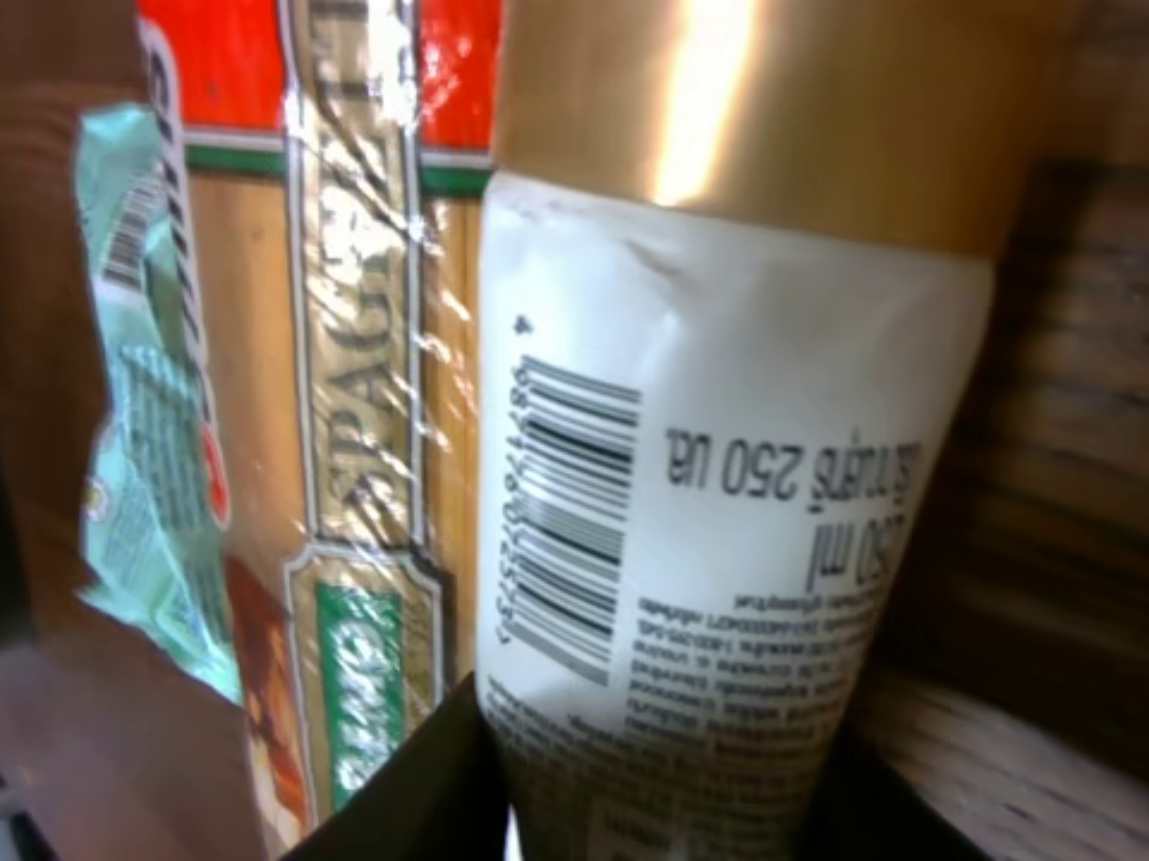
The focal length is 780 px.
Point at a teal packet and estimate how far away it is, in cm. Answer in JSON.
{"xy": [152, 534], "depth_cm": 16.4}
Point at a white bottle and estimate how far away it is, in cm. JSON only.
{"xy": [736, 288], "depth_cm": 5.4}
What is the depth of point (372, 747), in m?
0.114
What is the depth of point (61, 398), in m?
0.274
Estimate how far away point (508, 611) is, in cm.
7.1
